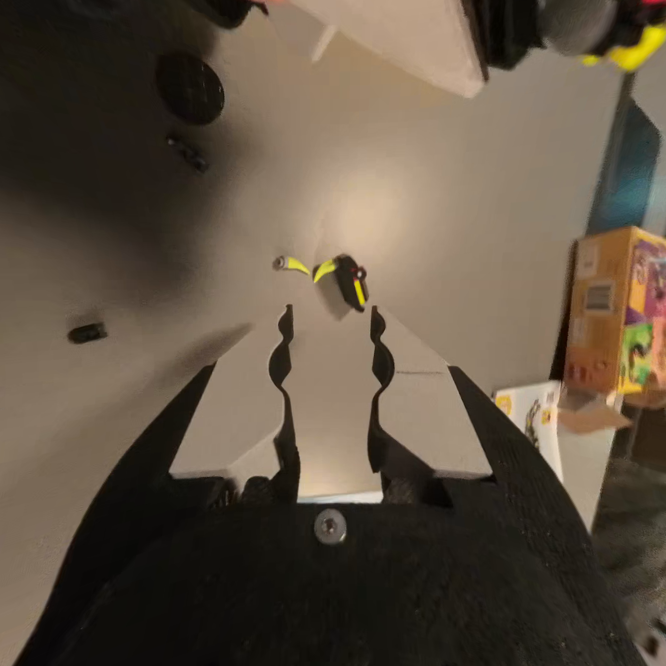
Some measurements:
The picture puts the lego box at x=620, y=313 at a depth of 10.5 in.
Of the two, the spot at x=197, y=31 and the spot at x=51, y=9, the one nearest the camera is the spot at x=51, y=9.
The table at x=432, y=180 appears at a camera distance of 8.6 in.
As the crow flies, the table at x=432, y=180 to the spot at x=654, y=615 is 170.4 in.
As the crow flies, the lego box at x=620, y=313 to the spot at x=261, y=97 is 13.9 in.
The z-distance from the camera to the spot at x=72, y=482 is 5.7 in.
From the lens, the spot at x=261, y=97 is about 6.5 in away.
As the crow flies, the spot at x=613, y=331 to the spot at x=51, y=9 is 17.6 in.
